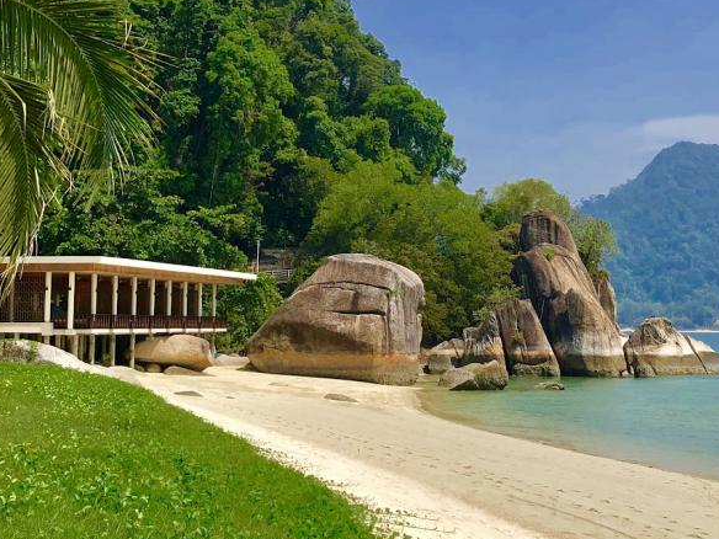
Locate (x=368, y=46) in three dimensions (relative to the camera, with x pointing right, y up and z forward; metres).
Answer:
(0.96, 20.73, 81.20)

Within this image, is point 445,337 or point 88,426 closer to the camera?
point 88,426

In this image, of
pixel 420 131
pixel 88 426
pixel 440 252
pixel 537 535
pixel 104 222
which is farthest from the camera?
pixel 420 131

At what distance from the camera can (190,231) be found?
44.7m

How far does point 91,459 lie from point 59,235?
115ft

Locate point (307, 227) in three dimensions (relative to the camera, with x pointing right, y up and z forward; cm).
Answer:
(-355, 285, 5945)

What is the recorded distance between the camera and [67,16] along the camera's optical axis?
6.94 meters

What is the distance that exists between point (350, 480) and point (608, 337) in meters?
40.3

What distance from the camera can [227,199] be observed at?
5464 cm

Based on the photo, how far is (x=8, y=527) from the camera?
247 inches

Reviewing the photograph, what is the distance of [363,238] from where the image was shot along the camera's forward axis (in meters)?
50.3

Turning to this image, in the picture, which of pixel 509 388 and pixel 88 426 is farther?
pixel 509 388

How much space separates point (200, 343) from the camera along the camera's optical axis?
32.8 meters

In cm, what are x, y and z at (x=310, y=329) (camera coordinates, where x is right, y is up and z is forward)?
(-192, -244, 3429)

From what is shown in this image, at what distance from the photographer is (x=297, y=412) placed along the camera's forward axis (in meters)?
22.0

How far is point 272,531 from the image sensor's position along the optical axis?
7485 mm

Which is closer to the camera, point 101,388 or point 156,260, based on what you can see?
point 101,388

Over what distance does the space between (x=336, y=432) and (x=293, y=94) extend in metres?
45.7

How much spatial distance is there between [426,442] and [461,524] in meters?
8.27

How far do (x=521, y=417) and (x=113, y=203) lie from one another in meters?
26.1

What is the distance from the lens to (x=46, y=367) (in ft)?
71.1

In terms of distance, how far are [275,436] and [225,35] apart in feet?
138

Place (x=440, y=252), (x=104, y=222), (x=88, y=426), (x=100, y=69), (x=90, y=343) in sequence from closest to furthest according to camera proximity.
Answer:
(x=100, y=69), (x=88, y=426), (x=90, y=343), (x=104, y=222), (x=440, y=252)
